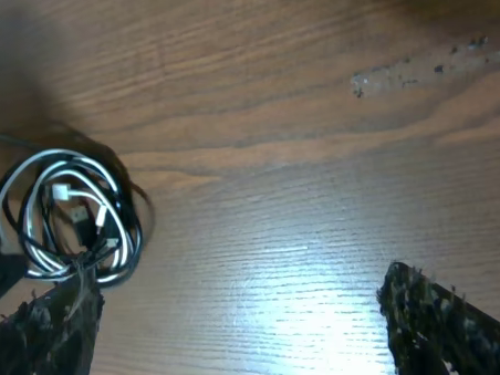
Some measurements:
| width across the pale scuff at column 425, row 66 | 1.9 centimeters |
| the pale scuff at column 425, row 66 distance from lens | 20.8 centimeters |
